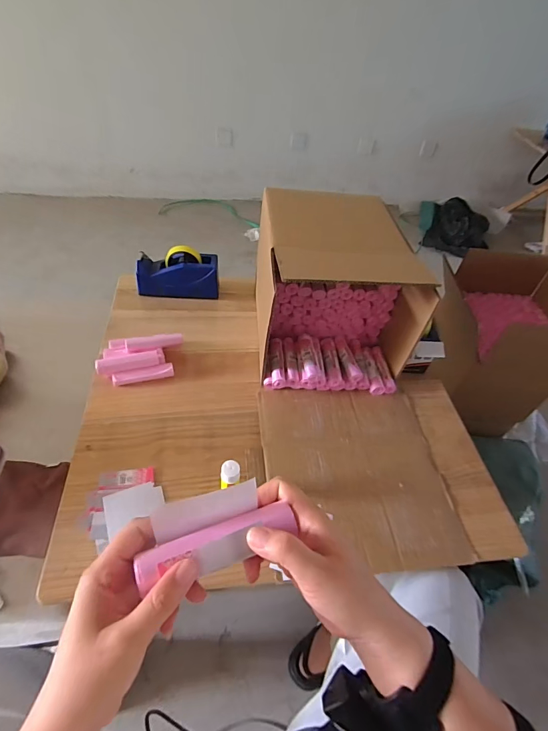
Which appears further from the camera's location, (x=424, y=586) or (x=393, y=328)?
(x=393, y=328)

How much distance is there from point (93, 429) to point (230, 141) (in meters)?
2.001

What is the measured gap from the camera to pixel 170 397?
30.45 inches

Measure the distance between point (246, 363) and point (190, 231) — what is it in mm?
1426

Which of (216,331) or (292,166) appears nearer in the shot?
(216,331)

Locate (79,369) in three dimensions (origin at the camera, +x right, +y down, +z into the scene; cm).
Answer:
(-45.8, 0.9, 89.4)

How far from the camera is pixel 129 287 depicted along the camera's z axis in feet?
3.201

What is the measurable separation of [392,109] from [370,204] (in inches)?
72.82

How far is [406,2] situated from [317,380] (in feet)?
7.568

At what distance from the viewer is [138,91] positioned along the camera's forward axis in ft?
6.640

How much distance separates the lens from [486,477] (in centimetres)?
72.3

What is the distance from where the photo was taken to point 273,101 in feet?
6.774

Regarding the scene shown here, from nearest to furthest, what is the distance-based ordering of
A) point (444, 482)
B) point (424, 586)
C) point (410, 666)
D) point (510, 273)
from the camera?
point (410, 666) → point (424, 586) → point (444, 482) → point (510, 273)

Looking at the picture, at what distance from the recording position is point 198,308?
3.248 feet

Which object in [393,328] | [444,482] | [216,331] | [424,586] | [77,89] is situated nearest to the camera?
[424,586]

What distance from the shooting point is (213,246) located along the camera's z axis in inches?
75.51

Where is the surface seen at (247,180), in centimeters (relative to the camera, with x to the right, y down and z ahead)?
(-15.7, -110.1, 226.5)

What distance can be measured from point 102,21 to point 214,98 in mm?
608

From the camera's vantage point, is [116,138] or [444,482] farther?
[116,138]

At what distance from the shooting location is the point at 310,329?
33.40 inches

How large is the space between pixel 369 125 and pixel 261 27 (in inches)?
30.32

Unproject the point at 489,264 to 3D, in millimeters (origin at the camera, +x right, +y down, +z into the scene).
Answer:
(596, -280, 1052)

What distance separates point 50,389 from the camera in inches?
33.42
